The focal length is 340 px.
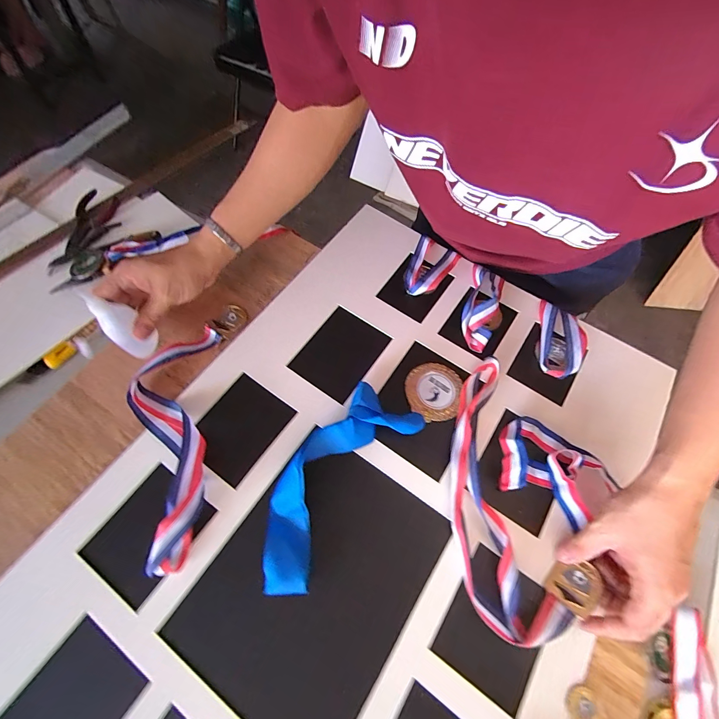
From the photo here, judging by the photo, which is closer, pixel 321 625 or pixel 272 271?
pixel 321 625

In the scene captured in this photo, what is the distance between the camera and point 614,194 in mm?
243

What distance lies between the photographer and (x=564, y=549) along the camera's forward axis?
347 mm

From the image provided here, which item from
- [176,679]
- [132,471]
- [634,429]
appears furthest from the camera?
[634,429]

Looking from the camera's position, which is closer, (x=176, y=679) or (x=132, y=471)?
(x=176, y=679)

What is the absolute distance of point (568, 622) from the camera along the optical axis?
1.059 feet

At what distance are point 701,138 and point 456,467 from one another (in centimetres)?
31.8

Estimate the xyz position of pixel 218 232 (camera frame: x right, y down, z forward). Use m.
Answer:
(-0.163, -0.146, 0.397)

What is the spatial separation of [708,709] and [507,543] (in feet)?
0.721

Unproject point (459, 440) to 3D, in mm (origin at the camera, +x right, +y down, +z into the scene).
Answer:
(115, 94, 395)

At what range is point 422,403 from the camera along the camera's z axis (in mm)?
419

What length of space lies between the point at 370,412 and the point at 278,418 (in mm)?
110

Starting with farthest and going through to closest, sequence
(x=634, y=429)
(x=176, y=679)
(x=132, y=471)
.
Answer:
(x=634, y=429) > (x=132, y=471) > (x=176, y=679)

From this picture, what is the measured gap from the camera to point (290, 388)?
1.396ft

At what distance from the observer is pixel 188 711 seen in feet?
0.984

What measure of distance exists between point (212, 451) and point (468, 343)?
34.0cm

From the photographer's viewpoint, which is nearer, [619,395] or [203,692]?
[203,692]

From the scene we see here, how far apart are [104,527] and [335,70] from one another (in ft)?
1.630

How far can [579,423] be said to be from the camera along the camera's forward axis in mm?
418

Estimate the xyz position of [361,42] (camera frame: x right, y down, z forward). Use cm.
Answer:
(0.1, -24.2, 26.2)

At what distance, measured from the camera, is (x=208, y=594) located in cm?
33.8

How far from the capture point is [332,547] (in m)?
0.380

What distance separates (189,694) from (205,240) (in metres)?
0.442
